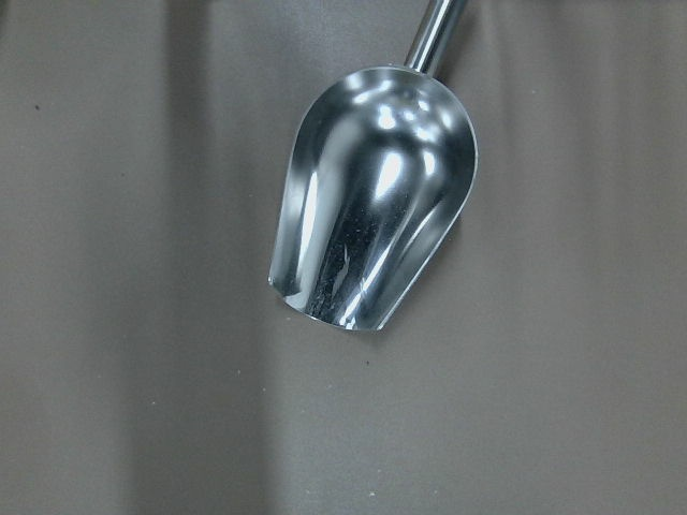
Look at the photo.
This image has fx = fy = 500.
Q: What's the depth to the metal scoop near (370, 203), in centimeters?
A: Somewhere near 27.7 cm.
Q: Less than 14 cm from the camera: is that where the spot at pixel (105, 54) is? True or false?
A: false
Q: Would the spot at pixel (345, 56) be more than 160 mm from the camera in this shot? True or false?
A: true
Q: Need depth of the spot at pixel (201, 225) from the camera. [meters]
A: It's about 0.299 m away.
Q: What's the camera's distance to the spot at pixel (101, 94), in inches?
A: The spot at pixel (101, 94) sits about 11.8 in away.
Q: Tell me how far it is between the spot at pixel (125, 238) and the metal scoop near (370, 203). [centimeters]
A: Looks like 15.0 cm.
